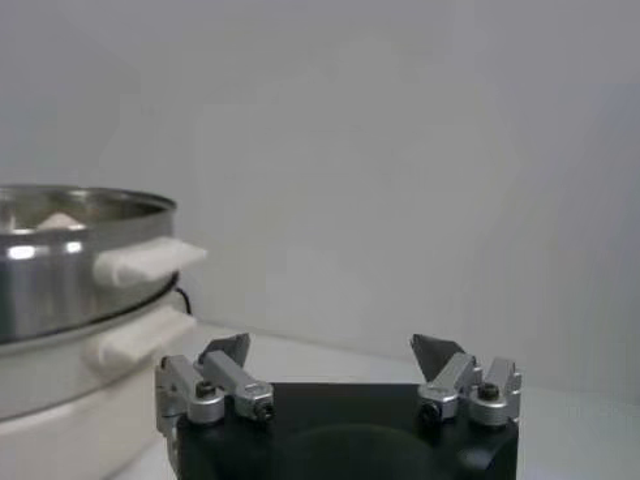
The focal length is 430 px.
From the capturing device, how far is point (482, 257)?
55.0 cm

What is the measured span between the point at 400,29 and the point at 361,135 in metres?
0.135

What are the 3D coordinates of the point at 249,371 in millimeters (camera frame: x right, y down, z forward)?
(-91, 169, 549)

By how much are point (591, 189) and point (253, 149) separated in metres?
0.432

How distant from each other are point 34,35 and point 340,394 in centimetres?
81.2

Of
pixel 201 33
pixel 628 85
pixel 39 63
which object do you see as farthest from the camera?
pixel 39 63

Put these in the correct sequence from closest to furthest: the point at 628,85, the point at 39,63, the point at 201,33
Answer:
the point at 628,85
the point at 201,33
the point at 39,63

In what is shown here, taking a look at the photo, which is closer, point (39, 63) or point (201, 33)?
point (201, 33)

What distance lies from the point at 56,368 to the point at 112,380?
0.160ft

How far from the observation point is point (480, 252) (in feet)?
1.802

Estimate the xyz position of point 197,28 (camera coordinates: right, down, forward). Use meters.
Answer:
(-0.175, -0.302, 0.604)

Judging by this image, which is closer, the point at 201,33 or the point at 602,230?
the point at 602,230

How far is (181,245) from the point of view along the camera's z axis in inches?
14.00

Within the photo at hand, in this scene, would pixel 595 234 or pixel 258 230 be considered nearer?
pixel 595 234

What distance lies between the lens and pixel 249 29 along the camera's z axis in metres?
0.582

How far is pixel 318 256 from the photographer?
2.010ft

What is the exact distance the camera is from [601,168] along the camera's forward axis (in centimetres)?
49.4

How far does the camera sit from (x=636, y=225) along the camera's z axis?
0.495m

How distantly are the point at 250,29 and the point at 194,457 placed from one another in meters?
0.578

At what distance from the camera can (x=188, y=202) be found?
25.87 inches

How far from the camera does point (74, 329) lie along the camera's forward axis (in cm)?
29.3

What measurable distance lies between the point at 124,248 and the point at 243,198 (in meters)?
0.321

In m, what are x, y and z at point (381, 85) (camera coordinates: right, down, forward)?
(0.078, -0.197, 0.545)
